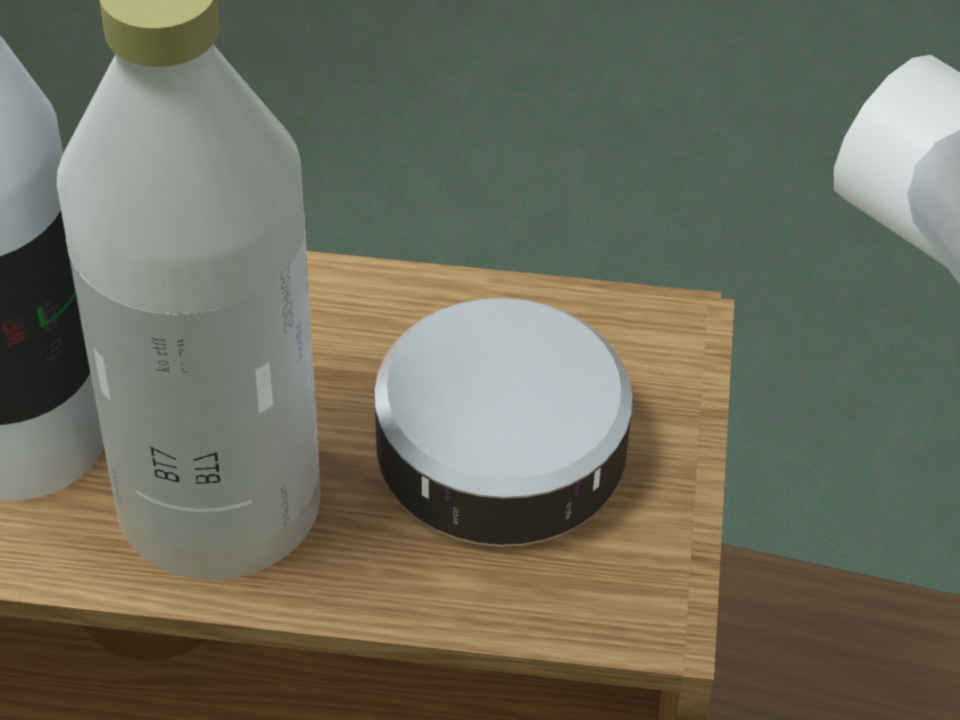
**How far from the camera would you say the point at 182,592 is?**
27.0in.

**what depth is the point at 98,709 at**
32.5in.

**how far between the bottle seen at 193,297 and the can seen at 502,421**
5.5in.

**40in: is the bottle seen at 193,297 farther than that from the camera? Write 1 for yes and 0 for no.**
0

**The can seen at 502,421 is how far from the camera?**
27.2in.

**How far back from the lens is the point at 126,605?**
26.9in.

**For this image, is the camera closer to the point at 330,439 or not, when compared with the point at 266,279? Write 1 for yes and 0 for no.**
0

